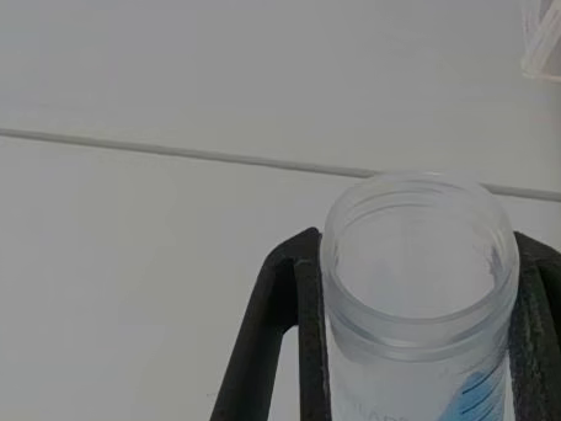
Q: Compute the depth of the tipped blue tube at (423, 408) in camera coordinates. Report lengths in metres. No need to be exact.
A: 0.12
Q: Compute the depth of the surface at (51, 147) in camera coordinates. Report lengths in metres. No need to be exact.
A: 0.43
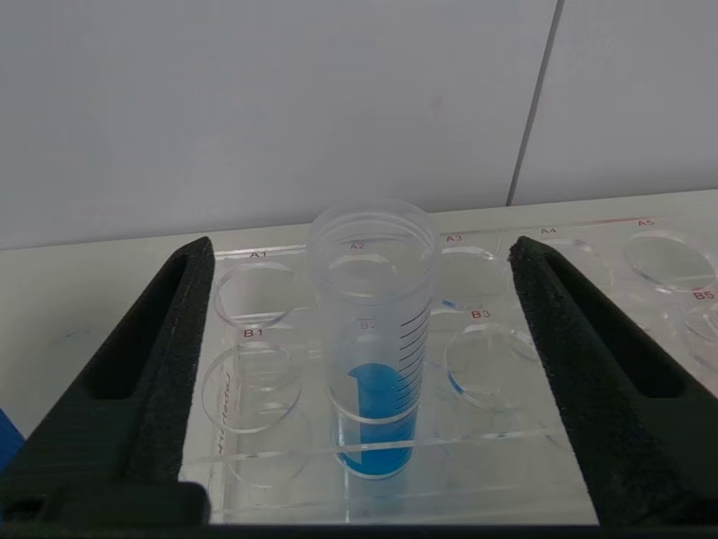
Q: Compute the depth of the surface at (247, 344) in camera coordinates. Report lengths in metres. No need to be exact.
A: 0.20
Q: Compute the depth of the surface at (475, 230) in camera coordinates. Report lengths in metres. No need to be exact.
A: 0.30
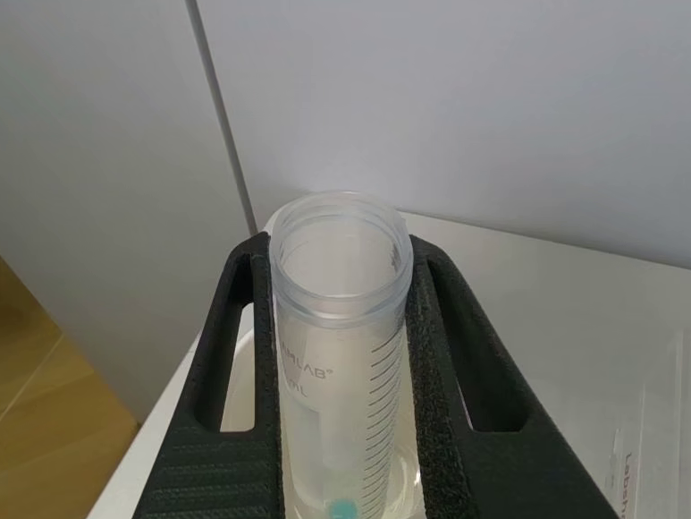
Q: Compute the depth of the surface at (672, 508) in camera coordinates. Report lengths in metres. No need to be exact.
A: 0.23
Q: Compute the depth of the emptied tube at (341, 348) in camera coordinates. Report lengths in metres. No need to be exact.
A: 0.12
